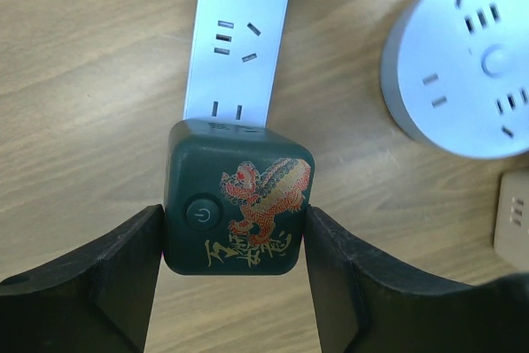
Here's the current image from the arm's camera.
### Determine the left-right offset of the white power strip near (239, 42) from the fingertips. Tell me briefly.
Best guess: 0.2 centimetres right.

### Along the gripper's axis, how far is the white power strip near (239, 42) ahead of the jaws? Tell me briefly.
8.0 centimetres.

